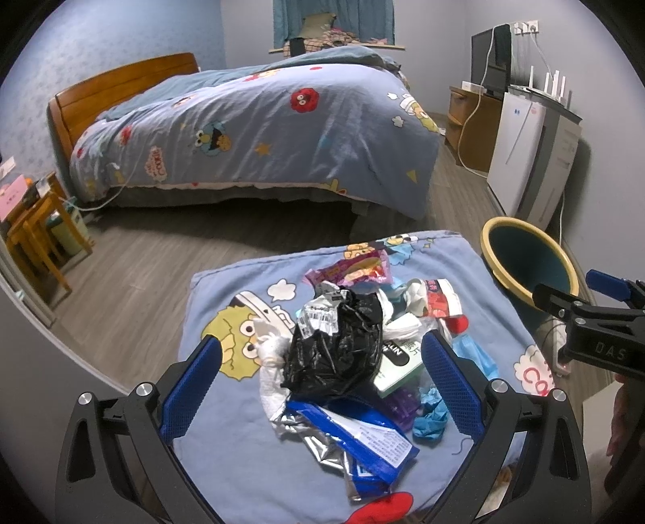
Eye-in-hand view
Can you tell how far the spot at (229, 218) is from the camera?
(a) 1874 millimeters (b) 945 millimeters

b

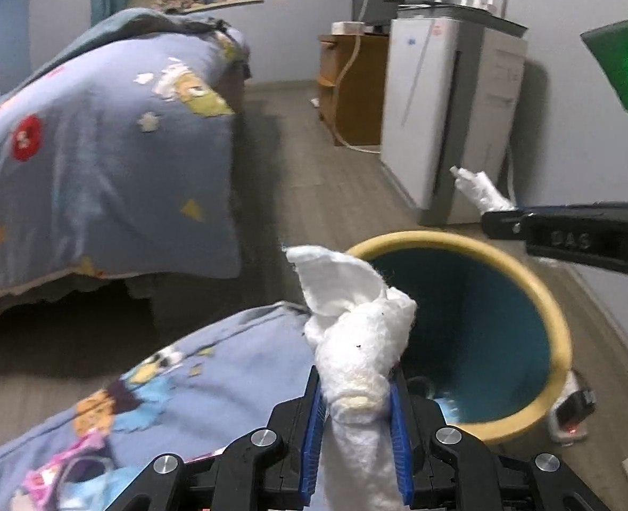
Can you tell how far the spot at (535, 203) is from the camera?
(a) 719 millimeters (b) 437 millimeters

a

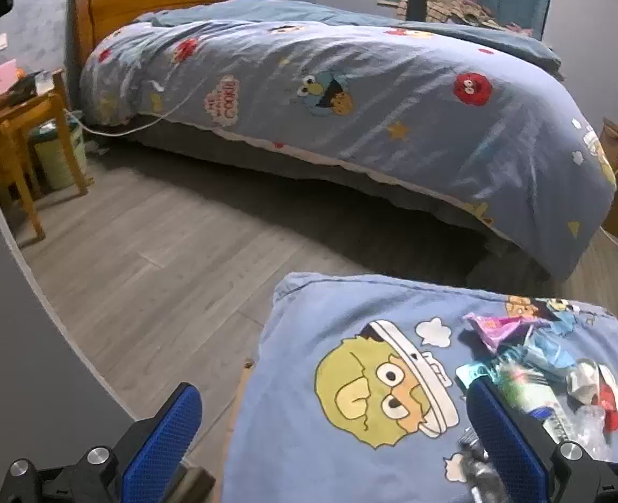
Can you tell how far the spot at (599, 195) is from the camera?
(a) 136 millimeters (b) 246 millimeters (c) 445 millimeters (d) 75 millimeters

c

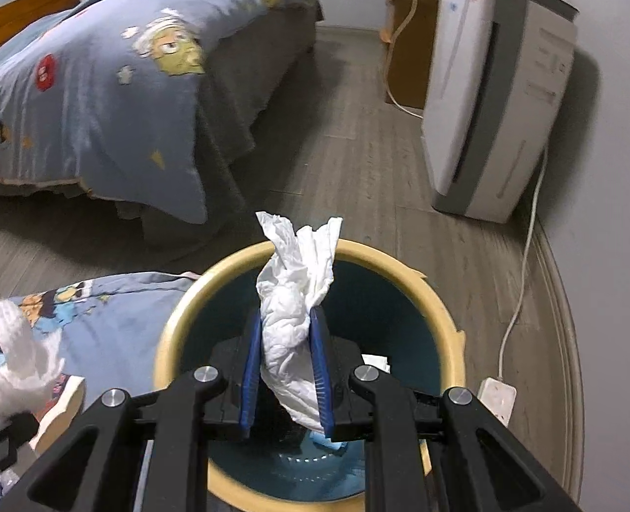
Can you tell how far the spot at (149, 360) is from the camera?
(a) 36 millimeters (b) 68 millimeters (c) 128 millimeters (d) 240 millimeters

d

